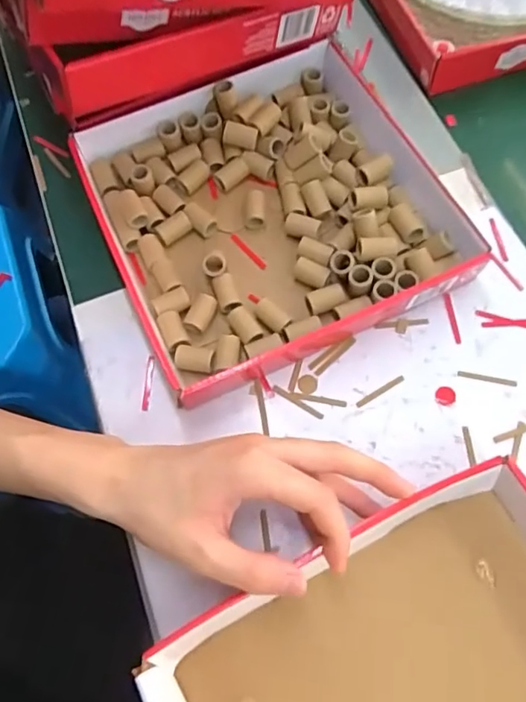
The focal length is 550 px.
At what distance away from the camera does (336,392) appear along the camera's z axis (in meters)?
0.380

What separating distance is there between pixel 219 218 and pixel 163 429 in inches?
6.83

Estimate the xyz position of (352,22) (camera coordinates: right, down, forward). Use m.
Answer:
(0.092, -0.335, 0.558)

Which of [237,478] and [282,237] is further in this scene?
[282,237]

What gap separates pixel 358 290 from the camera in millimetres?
383

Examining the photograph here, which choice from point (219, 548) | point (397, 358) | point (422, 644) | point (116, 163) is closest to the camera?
point (219, 548)

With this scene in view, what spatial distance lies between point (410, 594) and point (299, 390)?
14.5 cm

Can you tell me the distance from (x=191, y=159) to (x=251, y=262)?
0.341 feet

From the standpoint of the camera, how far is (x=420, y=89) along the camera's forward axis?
1.580 feet

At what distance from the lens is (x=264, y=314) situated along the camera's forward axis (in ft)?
1.279

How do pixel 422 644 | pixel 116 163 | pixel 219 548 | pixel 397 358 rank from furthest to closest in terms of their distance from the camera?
1. pixel 116 163
2. pixel 397 358
3. pixel 422 644
4. pixel 219 548

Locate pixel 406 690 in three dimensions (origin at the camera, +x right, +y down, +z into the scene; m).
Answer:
(0.080, 0.190, 0.306)

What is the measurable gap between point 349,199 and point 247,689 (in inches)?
13.15

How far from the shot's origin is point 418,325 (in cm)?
39.6

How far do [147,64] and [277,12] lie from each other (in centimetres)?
10.3

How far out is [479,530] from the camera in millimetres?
336

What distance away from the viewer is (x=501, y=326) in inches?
15.55

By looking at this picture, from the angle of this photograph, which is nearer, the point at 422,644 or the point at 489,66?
the point at 422,644

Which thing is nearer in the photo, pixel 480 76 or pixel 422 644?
pixel 422 644

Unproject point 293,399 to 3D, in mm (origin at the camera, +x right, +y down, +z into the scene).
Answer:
(21, 33, 380)

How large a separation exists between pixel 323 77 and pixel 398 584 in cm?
39.3

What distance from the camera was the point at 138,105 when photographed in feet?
1.382

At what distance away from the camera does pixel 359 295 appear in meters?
0.389
